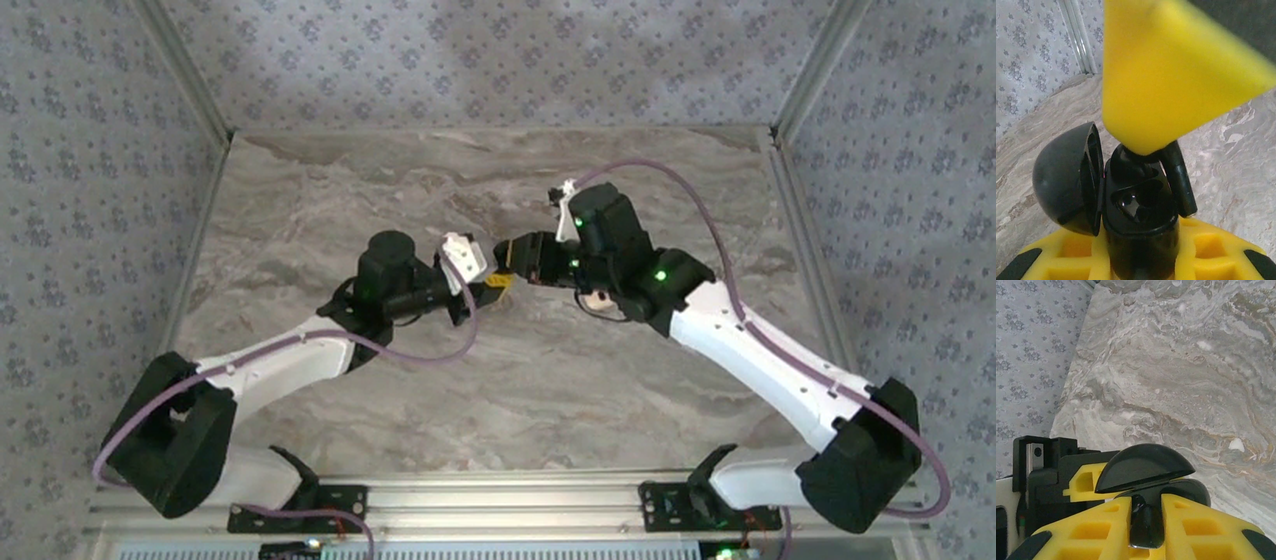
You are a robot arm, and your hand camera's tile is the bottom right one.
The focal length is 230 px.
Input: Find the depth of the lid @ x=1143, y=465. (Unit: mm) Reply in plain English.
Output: From where the picture was taken, the lid @ x=1143, y=465 is about 95 mm away.
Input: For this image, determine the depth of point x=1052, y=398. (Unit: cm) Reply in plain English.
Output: The distance from the camera to point x=1052, y=398 is 71.6 cm.
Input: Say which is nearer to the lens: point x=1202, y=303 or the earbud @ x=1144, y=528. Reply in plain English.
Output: The nearer to the camera, of point x=1202, y=303 and the earbud @ x=1144, y=528, is the earbud @ x=1144, y=528.
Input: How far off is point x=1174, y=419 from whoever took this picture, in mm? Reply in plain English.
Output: Measured from the camera, point x=1174, y=419 is 387 mm away.
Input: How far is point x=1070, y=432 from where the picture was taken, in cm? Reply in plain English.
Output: Point x=1070, y=432 has a depth from the camera of 59.5 cm.
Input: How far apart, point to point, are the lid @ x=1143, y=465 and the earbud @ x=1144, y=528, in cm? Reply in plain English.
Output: The vector from the lid @ x=1143, y=465 to the earbud @ x=1144, y=528 has a length of 2.5 cm.
